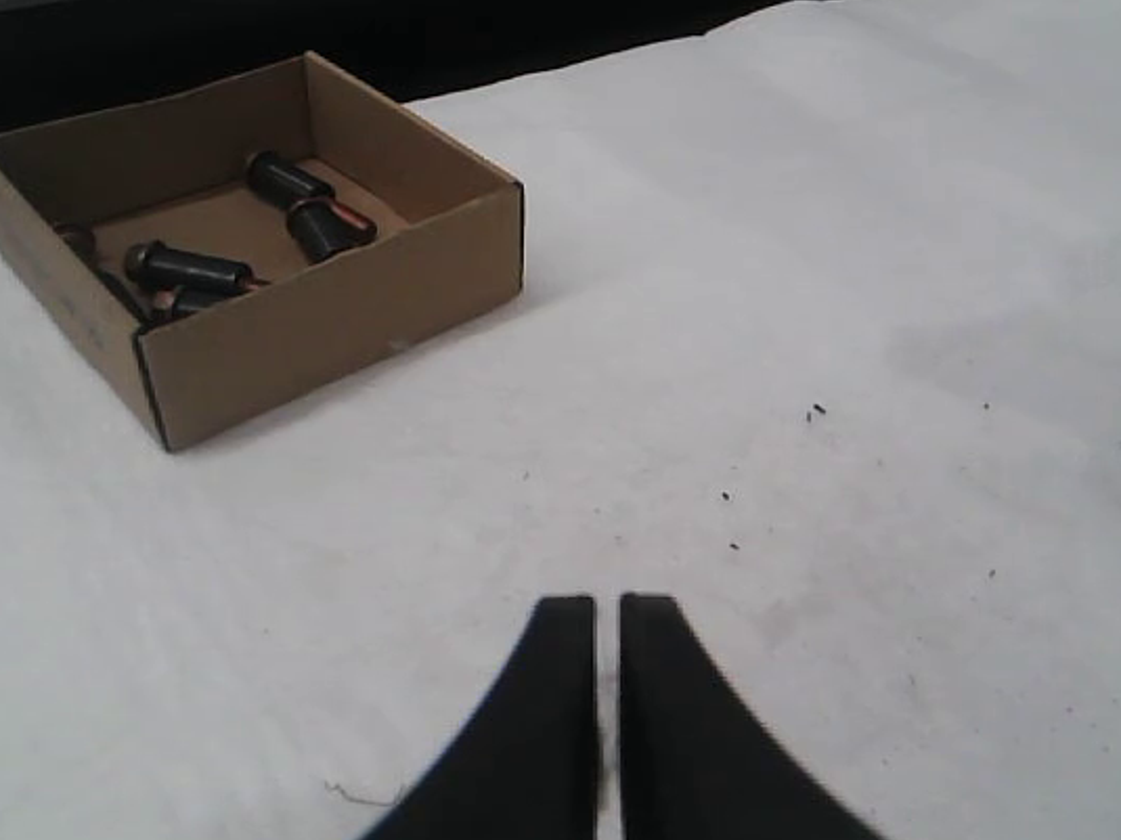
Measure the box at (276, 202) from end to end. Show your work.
True size: about 15.6 cm
Endpoints: (46, 307), (439, 129)
Size in the image = sqrt((439 - 46)^2 + (307 - 129)^2) = 431 px
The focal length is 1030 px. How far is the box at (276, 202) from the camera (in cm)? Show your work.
Distance from the camera = focal length * true size / size in the image = 1030 * 15.6 / 431 = 37.3 cm
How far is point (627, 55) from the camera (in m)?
0.605
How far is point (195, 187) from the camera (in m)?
0.446
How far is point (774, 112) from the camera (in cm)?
55.8
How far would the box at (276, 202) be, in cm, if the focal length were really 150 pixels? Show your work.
Distance from the camera = focal length * true size / size in the image = 150 * 15.6 / 431 = 5.4 cm
